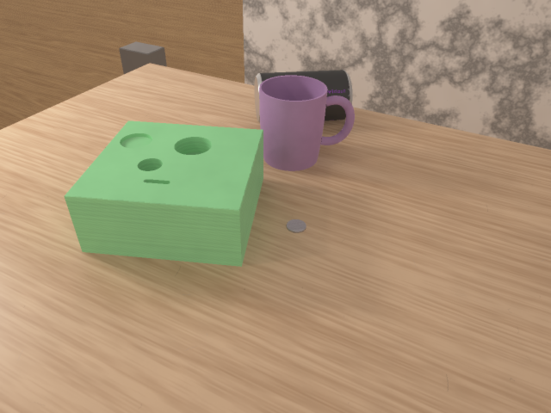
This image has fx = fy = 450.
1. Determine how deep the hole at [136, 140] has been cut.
4 mm.
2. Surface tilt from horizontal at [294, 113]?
90°.
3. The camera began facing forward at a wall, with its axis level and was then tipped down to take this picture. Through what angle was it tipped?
37°.
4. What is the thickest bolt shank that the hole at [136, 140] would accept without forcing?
31 mm.
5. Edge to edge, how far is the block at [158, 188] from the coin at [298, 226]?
33 mm.
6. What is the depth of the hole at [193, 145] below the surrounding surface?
18 mm.
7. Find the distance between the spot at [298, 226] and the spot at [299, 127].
113 mm.
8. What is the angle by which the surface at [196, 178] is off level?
0°.
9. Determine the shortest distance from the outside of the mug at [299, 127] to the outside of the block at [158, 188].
23 mm.
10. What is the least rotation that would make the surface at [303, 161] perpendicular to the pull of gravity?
83°.
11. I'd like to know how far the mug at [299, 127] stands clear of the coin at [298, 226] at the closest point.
90 mm.
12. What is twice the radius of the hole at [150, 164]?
22 mm.
